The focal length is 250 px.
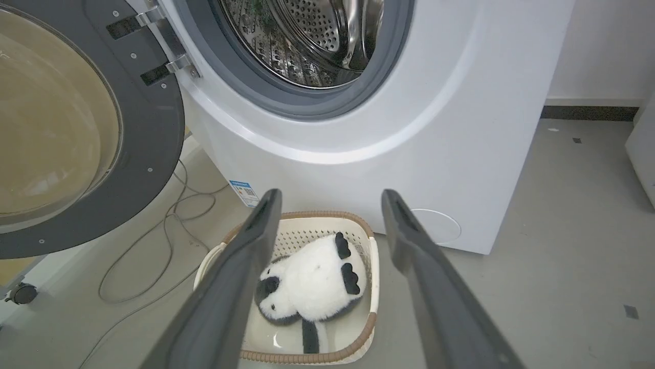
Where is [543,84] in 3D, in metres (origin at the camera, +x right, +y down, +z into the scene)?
(0.216, -0.096, 0.242)

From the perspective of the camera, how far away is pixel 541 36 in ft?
0.709

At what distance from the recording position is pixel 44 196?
1.137 feet

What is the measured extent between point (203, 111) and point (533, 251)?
0.705 m

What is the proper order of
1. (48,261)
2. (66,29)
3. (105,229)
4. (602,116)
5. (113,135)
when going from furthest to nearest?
(48,261) → (602,116) → (105,229) → (113,135) → (66,29)

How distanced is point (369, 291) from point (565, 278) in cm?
35.7

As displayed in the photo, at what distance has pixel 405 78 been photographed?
1.023 ft

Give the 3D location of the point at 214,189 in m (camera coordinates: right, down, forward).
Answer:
(-0.409, 0.027, 0.910)

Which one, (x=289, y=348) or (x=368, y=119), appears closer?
(x=368, y=119)

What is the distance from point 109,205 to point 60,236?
0.087 metres

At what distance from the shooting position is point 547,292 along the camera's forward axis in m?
0.429

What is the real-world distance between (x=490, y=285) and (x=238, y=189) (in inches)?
23.94

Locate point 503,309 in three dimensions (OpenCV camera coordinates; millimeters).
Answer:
(309, 223, 430)

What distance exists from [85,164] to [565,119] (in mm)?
1113

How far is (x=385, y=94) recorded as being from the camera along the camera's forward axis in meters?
0.337

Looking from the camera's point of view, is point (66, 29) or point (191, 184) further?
point (191, 184)

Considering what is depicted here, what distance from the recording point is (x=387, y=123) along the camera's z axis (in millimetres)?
367

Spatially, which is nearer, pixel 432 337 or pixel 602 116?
pixel 432 337

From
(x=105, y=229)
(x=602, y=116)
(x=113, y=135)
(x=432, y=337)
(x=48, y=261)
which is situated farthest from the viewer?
(x=48, y=261)

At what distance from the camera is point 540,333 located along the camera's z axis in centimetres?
39.1

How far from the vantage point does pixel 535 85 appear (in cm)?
24.6

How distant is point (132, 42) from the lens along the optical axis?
0.362 metres

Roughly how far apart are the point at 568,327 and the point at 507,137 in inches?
13.86
